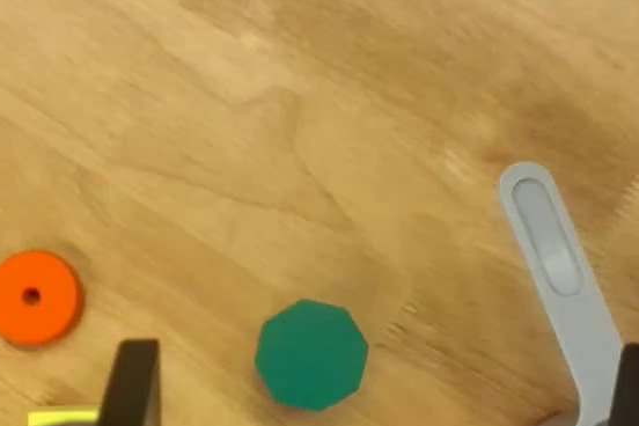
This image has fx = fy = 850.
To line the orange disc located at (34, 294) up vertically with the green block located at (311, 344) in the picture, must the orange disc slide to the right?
yes
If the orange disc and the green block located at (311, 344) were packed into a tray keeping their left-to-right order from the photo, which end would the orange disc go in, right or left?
left
